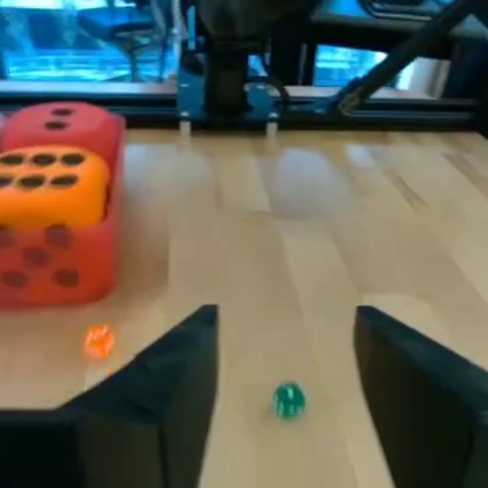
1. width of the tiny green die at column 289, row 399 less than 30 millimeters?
yes
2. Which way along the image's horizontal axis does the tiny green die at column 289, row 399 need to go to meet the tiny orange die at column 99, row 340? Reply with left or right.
left
